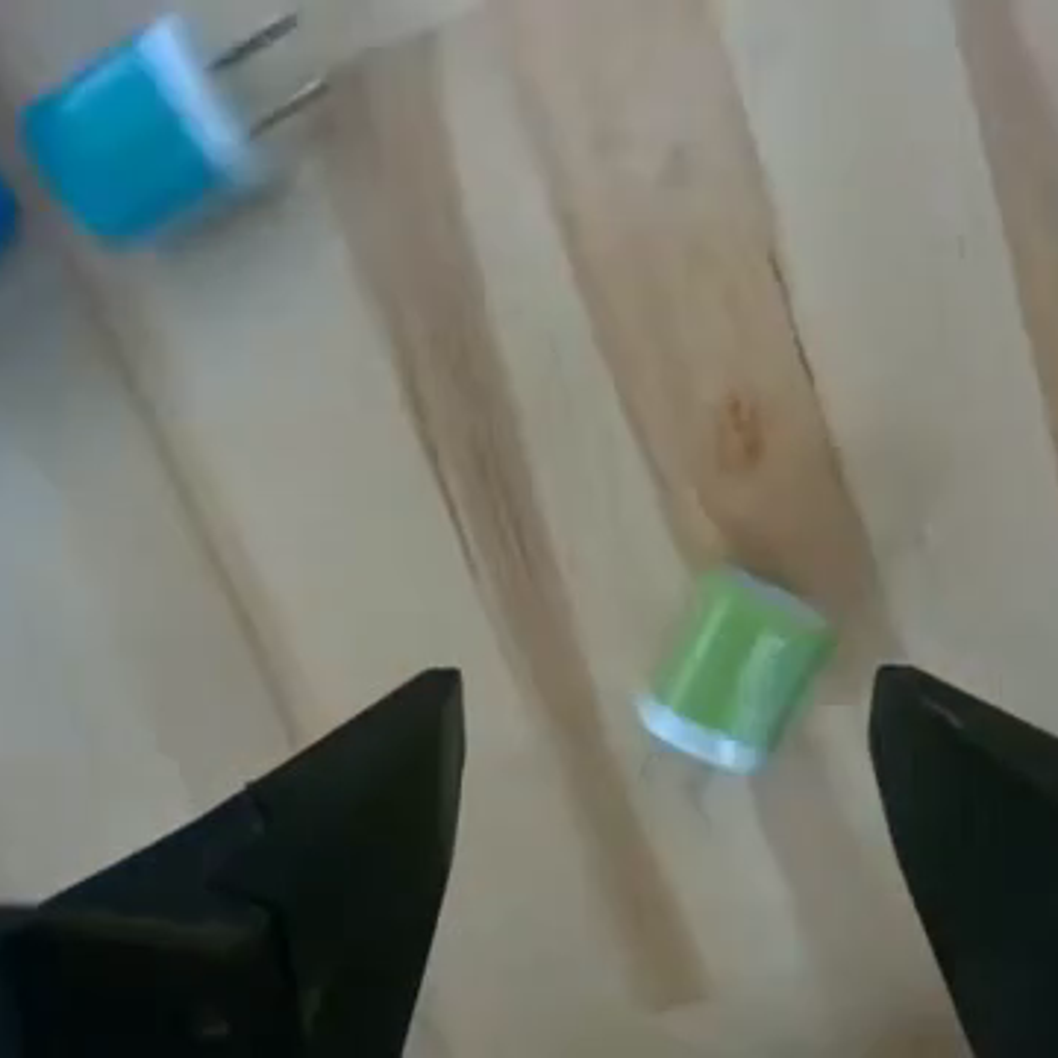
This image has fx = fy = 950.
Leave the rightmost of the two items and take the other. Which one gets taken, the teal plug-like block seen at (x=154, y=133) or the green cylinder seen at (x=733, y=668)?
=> The teal plug-like block
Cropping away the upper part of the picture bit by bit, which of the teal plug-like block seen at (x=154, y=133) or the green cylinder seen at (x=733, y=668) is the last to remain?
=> The green cylinder
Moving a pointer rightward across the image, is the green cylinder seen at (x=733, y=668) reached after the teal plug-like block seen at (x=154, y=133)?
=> Yes
